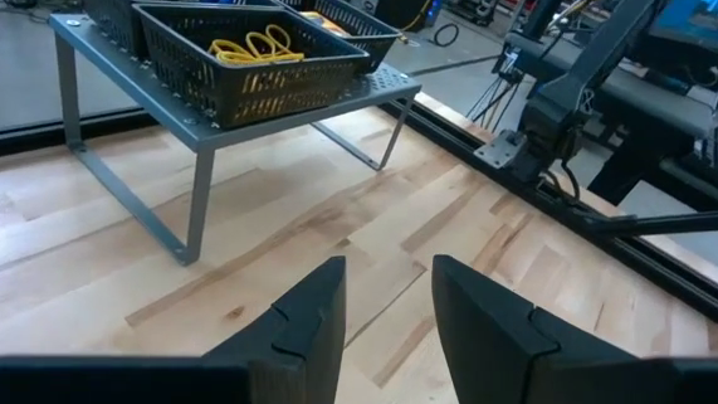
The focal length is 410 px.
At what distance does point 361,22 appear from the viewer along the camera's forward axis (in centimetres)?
47.8

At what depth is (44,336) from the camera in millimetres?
278

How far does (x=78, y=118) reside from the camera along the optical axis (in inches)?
16.60

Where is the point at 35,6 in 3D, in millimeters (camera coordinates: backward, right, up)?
(-2526, -2047, 1234)

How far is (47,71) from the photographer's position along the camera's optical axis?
2019 mm

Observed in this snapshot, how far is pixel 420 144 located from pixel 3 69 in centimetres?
225.8

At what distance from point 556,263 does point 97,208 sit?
53.9 cm

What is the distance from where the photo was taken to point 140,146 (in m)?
0.463

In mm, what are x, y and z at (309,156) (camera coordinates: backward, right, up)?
(-558, -67, 62)

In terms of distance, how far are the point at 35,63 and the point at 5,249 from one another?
2.323m

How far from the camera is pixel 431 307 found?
0.411 m

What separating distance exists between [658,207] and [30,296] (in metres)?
1.093

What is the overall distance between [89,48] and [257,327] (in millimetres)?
360

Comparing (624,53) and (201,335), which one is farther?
(624,53)

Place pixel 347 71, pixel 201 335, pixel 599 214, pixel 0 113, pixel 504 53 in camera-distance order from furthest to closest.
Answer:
pixel 0 113 → pixel 504 53 → pixel 599 214 → pixel 347 71 → pixel 201 335

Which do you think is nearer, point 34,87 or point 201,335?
point 201,335

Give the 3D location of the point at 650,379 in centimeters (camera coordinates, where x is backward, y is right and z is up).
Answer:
(-4.0, 2.9, -1.7)

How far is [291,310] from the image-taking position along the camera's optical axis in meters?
0.073

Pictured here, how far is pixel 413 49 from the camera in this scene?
13.736ft

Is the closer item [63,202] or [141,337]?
[141,337]

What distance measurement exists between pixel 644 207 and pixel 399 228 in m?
0.734

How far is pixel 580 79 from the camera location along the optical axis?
57.1cm

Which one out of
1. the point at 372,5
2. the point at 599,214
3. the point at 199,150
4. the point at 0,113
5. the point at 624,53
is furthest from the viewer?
the point at 372,5
